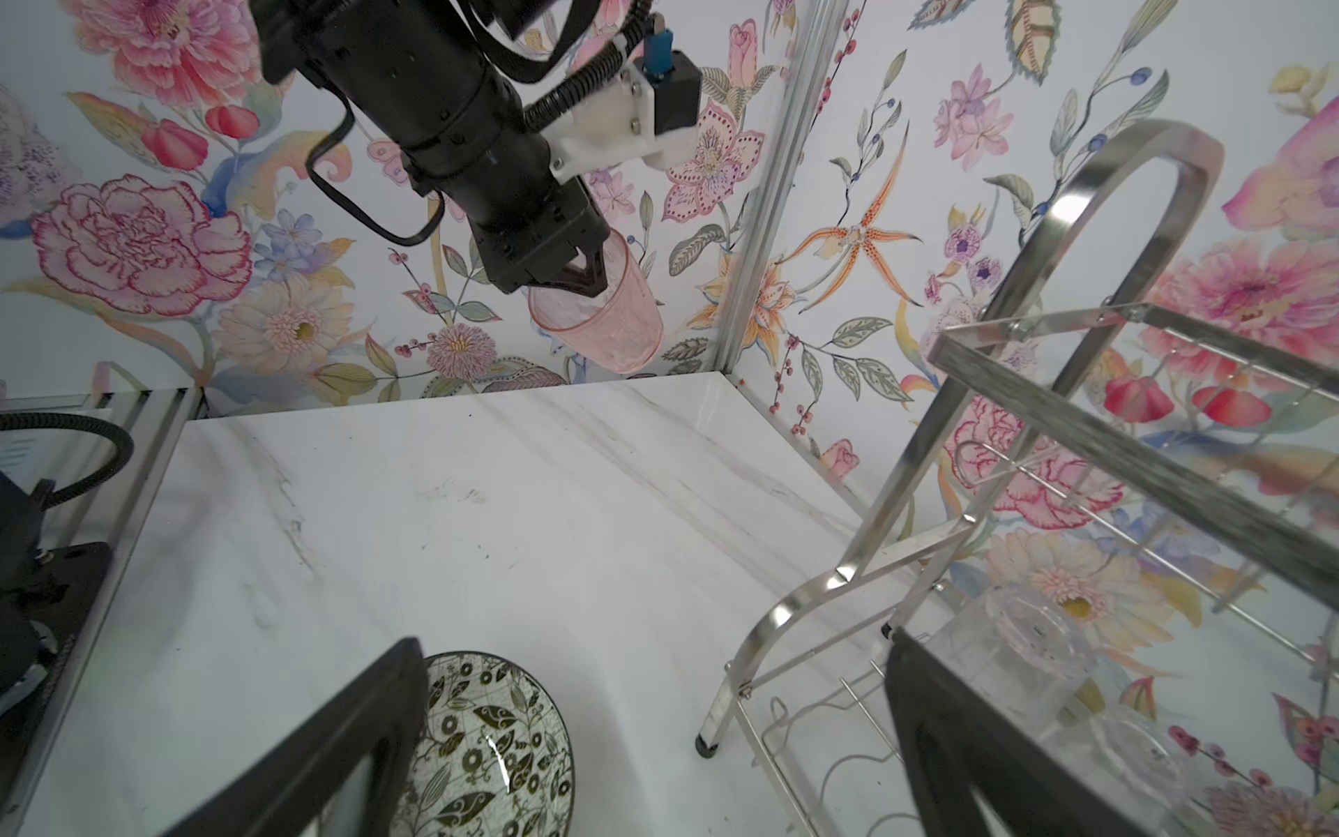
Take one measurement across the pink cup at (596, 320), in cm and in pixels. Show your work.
True size ≈ 6.4 cm
Endpoints: (564, 343), (647, 285)
Apparent size = √((647 - 564)² + (343 - 285)²) = 101 px
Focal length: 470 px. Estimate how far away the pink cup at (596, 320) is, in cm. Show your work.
Distance = focal length · true size / apparent size = 470 · 6.4 / 101 = 29.8 cm
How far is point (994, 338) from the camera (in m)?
0.201
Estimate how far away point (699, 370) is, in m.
0.883
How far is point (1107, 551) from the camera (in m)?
0.437
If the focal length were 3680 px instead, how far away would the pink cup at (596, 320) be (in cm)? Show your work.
Distance = focal length · true size / apparent size = 3680 · 6.4 / 101 = 233.2 cm
